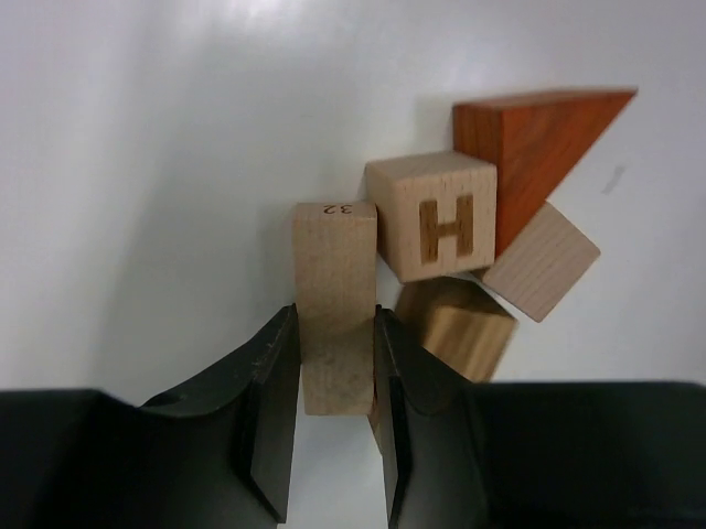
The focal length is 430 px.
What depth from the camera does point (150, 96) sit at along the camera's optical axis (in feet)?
0.380

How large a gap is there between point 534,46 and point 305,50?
7.1 cm

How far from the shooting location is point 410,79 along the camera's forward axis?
12.9 centimetres

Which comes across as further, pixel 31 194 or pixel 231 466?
pixel 31 194

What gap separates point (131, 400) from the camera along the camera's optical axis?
0.489 feet

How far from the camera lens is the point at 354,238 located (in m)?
0.122

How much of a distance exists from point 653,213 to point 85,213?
199 mm

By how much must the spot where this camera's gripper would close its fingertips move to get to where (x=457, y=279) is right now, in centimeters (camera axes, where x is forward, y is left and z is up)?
(0.7, -4.3, 1.3)

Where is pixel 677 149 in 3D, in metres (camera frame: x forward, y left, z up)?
(0.159, -0.119, 0.043)

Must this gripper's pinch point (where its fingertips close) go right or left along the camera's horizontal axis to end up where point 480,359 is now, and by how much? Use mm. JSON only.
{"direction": "right", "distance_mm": 47}

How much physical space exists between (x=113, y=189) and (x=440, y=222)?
0.304 feet

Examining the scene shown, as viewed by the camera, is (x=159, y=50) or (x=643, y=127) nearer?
(x=159, y=50)

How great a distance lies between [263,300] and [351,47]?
0.083 meters

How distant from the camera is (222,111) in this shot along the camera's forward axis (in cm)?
12.1

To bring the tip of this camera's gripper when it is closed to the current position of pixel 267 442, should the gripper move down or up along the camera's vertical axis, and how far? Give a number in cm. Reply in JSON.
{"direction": "down", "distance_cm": 1.9}

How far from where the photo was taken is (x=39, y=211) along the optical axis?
0.395 feet

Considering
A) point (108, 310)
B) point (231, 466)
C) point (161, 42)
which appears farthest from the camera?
point (108, 310)

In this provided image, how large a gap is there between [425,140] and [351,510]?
16.3cm

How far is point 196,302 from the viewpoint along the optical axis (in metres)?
0.141

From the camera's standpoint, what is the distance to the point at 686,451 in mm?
31

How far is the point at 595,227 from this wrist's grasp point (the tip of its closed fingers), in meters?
0.104

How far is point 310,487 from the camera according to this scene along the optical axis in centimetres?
18.3

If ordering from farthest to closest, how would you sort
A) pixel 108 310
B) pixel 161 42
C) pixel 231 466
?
pixel 108 310
pixel 161 42
pixel 231 466

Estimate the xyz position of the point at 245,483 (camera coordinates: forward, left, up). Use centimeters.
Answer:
(7.3, 1.9, -3.7)

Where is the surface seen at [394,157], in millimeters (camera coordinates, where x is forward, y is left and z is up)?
(137, -12, 34)

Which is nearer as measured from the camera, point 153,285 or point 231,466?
point 231,466
